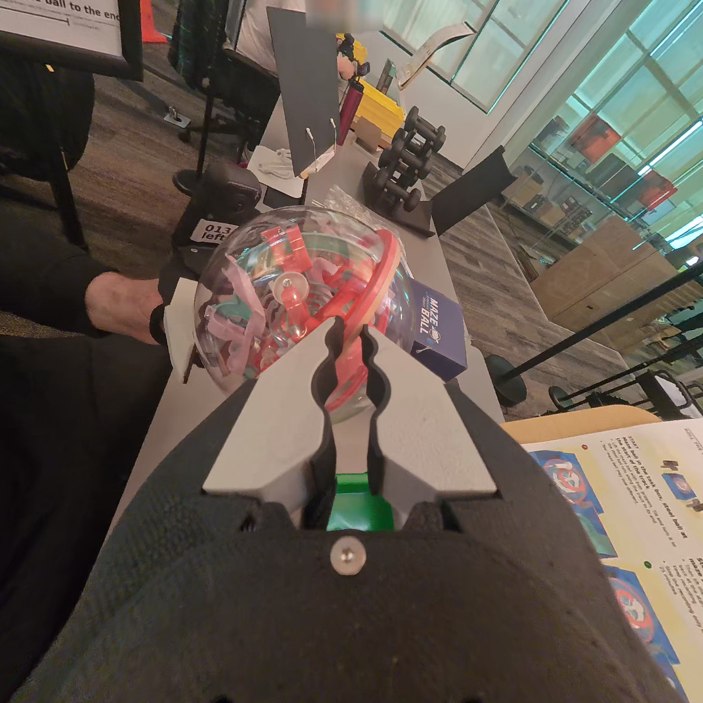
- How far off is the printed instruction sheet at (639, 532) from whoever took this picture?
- 34.3cm.
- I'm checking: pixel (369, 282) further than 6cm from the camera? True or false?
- True.
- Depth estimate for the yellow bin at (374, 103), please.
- 145.1cm.
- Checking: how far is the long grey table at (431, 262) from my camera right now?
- 108.3cm.
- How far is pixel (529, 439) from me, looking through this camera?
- 42.9cm.
